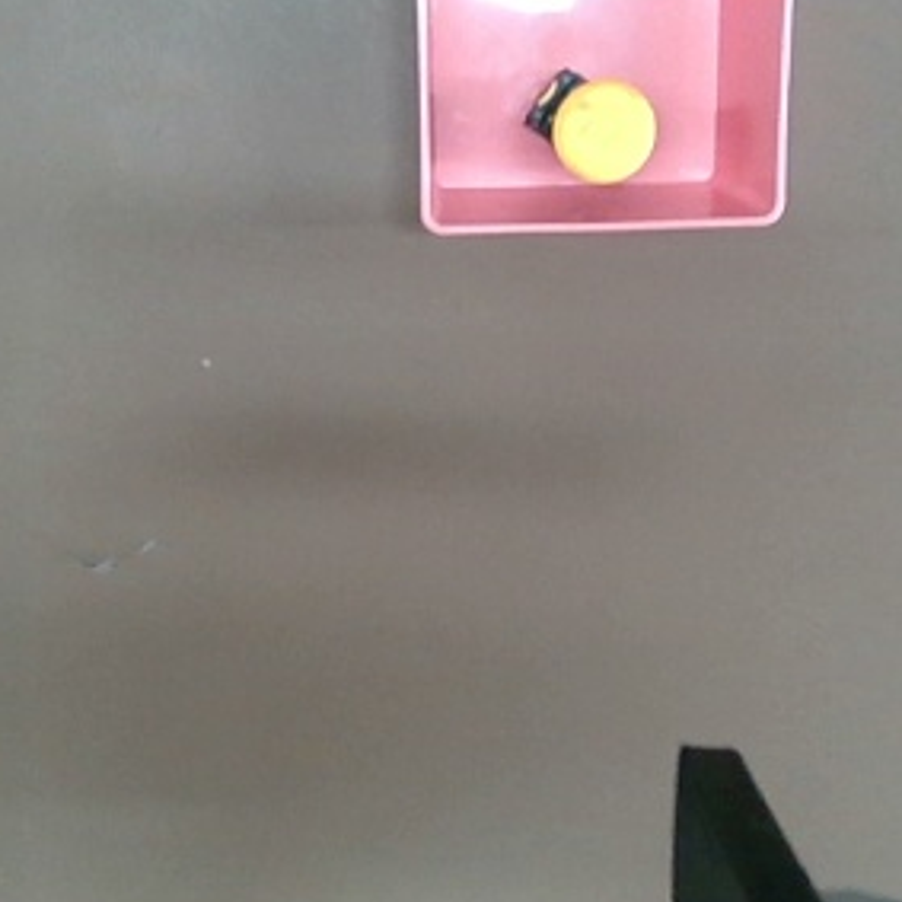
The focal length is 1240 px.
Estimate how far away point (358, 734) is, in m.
0.611
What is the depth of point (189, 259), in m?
0.553
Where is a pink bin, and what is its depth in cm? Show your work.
Position in the image: (677, 20)
Endpoints: (422, 91), (786, 83)
Size in pixels = √((786 − 422)² + (91 − 83)²) = 364 px
Actual size ≈ 15.3 cm
Depth = focal length × actual size ÷ size in pixels = 1240 × 15.3 ÷ 364 = 52.1 cm
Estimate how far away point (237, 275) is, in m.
0.556
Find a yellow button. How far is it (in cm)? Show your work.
Position in the image: (607, 132)
Endpoints: (552, 132), (654, 132)
Size in pixels = 654 − 552 = 102 px
Actual size ≈ 3.9 cm
Depth = focal length × actual size ÷ size in pixels = 1240 × 3.9 ÷ 102 = 47.4 cm
